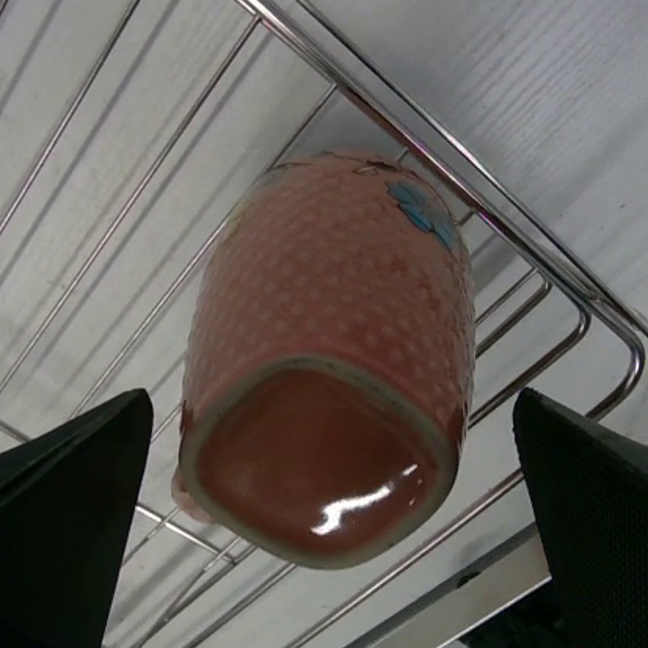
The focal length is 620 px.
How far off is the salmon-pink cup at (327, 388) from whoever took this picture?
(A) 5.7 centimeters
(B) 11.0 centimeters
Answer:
(B) 11.0 centimeters
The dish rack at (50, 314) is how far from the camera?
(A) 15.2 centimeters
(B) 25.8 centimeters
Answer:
(B) 25.8 centimeters
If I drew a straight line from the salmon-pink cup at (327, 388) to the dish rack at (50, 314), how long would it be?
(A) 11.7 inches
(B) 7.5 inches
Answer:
(B) 7.5 inches
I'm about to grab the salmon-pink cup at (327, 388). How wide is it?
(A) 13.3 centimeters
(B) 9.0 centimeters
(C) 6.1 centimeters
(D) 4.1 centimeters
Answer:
(C) 6.1 centimeters
